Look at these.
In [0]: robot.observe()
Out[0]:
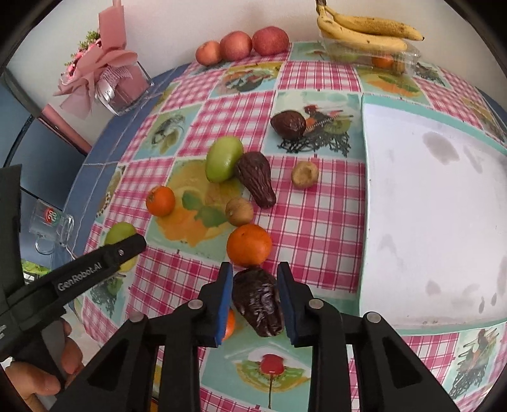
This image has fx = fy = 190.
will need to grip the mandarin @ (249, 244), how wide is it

4 centimeters

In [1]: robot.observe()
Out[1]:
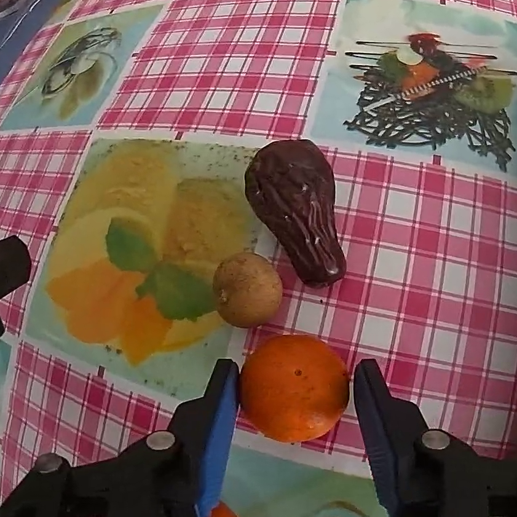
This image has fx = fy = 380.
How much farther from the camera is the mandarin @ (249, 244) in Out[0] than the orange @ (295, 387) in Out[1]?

3 centimeters

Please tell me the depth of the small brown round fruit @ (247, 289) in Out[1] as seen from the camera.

12 centimeters

